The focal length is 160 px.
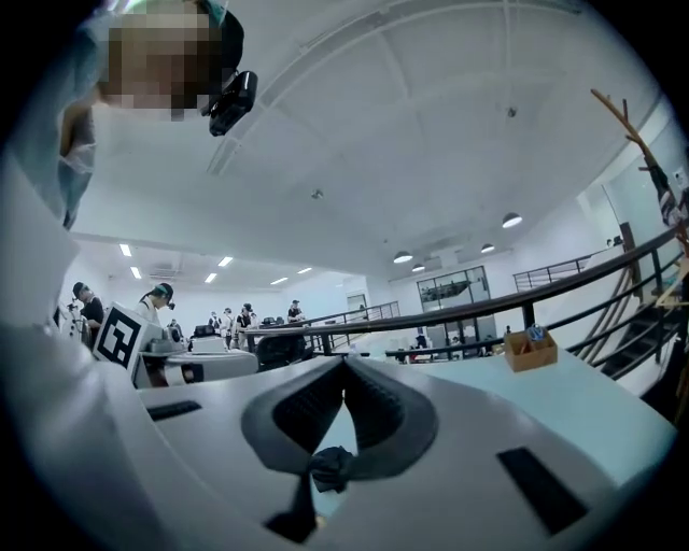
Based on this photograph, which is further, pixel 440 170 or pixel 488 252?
pixel 488 252

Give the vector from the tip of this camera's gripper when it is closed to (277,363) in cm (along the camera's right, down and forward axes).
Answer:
(-33.8, 38.3, 60.7)

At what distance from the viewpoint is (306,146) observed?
2142mm

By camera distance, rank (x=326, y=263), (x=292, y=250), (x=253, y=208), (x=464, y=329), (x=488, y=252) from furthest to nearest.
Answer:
1. (x=464, y=329)
2. (x=488, y=252)
3. (x=326, y=263)
4. (x=292, y=250)
5. (x=253, y=208)

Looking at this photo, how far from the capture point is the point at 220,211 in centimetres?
215.1

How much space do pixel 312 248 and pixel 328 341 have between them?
2.702 metres

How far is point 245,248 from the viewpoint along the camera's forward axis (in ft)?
8.287

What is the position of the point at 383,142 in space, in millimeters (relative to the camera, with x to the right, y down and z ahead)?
(624, -2253, 2270)

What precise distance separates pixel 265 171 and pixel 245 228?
1.054 m

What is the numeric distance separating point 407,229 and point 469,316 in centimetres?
483.8

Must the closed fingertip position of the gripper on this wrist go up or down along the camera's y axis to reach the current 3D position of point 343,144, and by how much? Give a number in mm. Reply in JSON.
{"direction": "up", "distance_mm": 2193}

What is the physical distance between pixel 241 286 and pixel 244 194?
14.029ft

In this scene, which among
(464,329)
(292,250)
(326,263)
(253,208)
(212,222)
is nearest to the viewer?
(212,222)

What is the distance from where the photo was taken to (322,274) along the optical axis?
572.8 centimetres

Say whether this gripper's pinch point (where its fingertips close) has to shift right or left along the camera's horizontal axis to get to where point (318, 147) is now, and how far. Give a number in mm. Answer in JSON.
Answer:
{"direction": "left", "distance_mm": 458}

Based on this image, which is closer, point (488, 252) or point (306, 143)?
point (306, 143)

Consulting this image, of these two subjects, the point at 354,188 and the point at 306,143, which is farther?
the point at 354,188

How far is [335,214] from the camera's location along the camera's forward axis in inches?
157.81

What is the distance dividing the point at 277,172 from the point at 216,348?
2797mm

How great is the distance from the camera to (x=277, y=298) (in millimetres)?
5798

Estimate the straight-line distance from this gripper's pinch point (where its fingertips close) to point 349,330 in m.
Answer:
1.084

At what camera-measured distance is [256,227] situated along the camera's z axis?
266.1 cm

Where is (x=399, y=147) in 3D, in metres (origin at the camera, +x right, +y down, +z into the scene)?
(0.946, -2.280, 2.394)

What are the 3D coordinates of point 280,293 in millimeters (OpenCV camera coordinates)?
(-2504, 674, 5854)

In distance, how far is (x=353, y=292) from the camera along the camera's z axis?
5.267m

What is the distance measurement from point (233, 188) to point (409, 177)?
346.7 centimetres

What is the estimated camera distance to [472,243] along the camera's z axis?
543.0 cm
